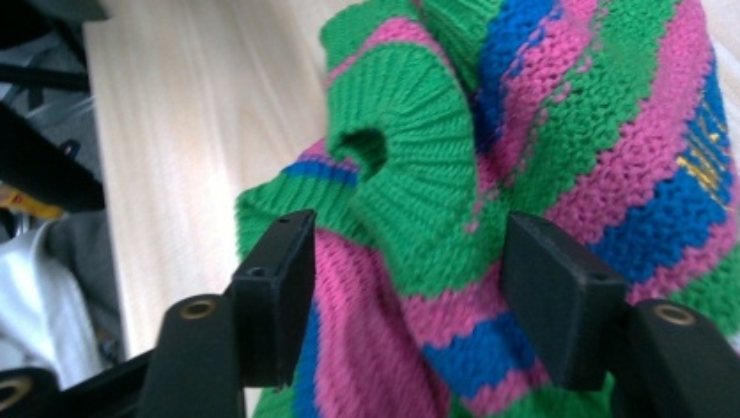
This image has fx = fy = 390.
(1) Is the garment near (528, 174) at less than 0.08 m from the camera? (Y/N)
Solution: N
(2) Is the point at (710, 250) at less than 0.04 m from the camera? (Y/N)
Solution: N
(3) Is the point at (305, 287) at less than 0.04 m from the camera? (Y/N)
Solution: N
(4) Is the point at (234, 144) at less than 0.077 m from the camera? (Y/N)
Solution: N
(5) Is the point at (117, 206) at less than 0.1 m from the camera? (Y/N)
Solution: N
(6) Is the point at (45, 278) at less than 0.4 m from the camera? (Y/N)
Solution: Y
